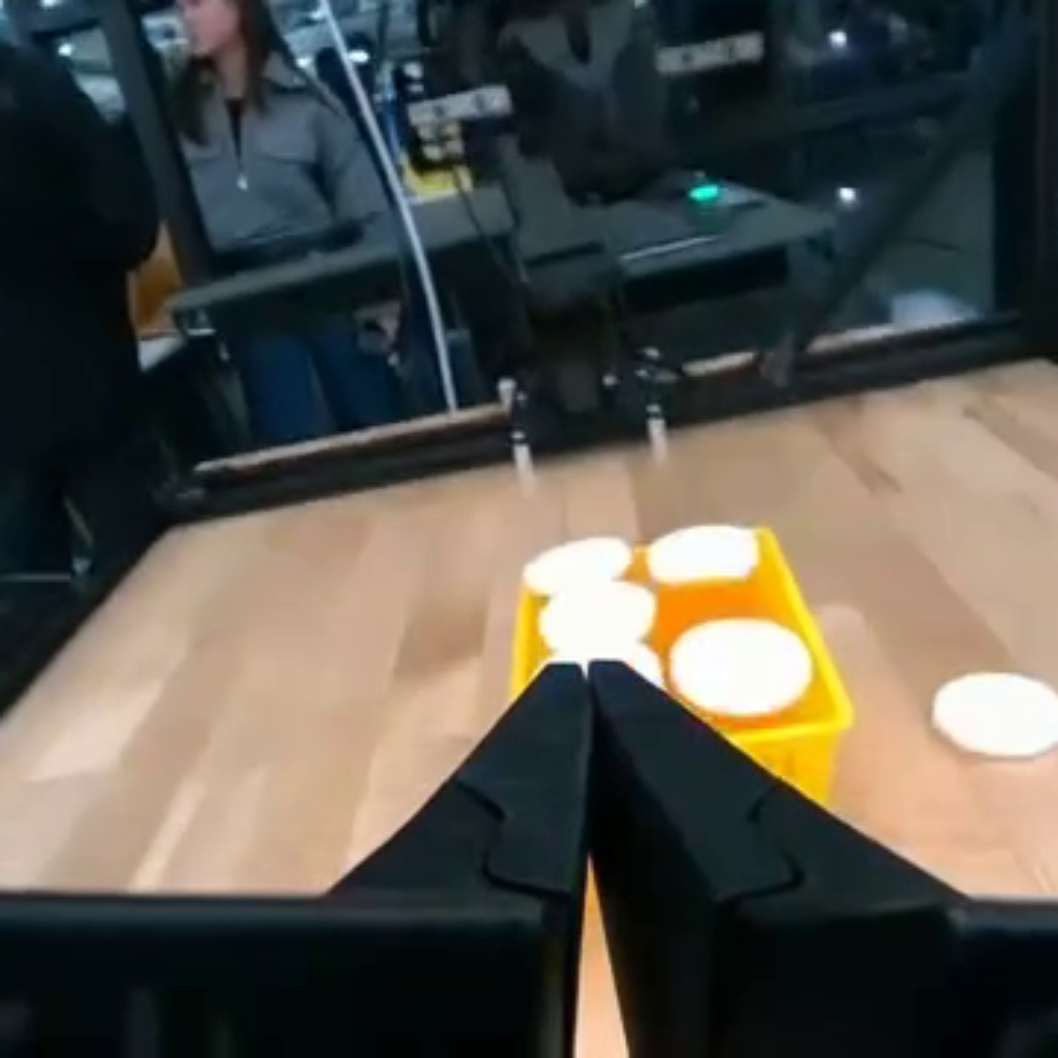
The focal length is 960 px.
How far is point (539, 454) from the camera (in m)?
0.74
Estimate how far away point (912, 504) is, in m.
0.54
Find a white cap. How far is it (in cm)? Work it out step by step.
Position in the image: (706, 553)
Endpoints: (648, 555), (756, 555)
Apparent size = 756 - 648 = 108 px
True size ≈ 4.3 cm
Depth = focal length × true size / apparent size = 960 × 4.3 / 108 = 38.2 cm
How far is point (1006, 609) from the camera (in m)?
0.42
